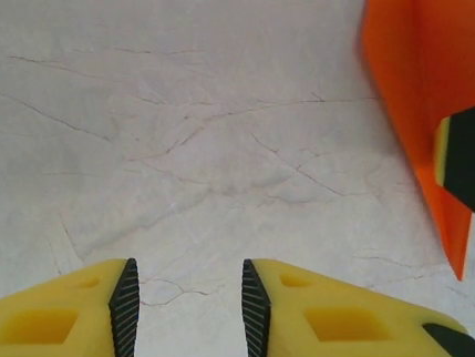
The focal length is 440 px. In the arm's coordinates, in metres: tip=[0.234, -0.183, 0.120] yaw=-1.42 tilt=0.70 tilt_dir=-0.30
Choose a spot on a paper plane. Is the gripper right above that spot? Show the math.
Paper plane: pixel (442, 38)
Where the gripper would land: (106, 234)
Error right in the image ≈ 0.183 m
Error up in the image ≈ 0.101 m
Image right, in the arm's axes = (cos(yaw), sin(yaw)) = (cos(-1.42), sin(-1.42)) = (0.150, -0.989)
Image up, in the arm's axes = (-sin(yaw), cos(yaw)) = (0.989, 0.150)
Move = error right × image right + error up × image up = 0.183 × (0.150, -0.989) + 0.101 × (0.989, 0.150) = (0.127, -0.166) m
Goal = tip + move = (0.234, -0.183) + (0.127, -0.166) = (0.361, -0.349) m
Distance to move = √(0.127² + (-0.166)²) = 0.209 m
Lined up (within 0.02 m)? 0.209 ≥ 0.02, so no
